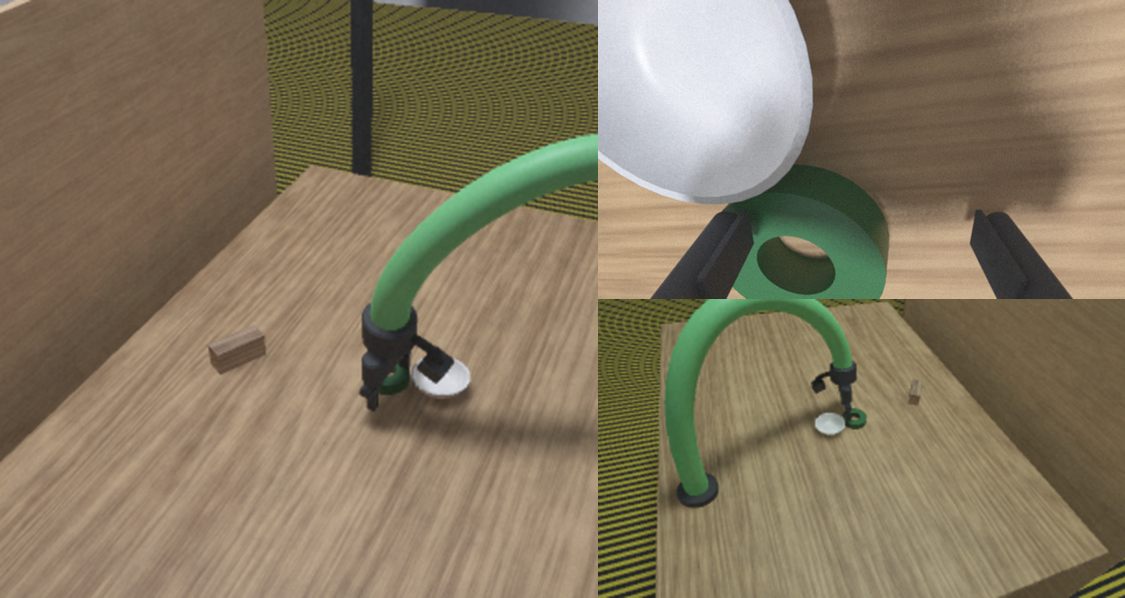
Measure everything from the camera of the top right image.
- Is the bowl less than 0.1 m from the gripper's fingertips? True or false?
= true
